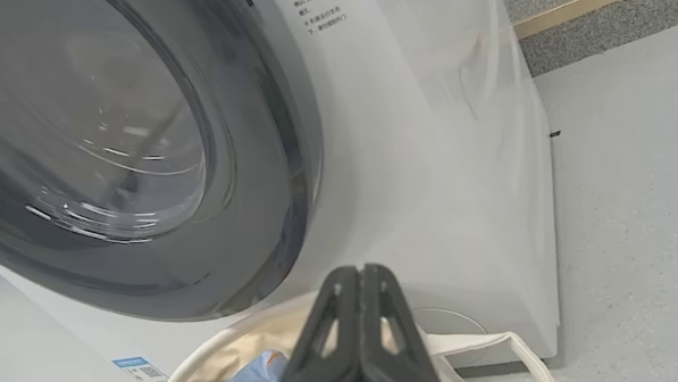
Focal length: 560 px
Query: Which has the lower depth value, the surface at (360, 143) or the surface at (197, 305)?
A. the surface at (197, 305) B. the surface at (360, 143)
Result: B
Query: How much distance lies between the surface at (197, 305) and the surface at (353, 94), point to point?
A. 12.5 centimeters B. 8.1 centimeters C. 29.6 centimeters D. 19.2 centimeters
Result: C
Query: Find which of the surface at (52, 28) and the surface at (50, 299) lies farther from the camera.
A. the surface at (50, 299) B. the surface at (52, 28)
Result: A
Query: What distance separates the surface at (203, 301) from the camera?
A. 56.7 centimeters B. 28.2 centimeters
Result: A
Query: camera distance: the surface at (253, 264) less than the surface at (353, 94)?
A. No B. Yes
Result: A
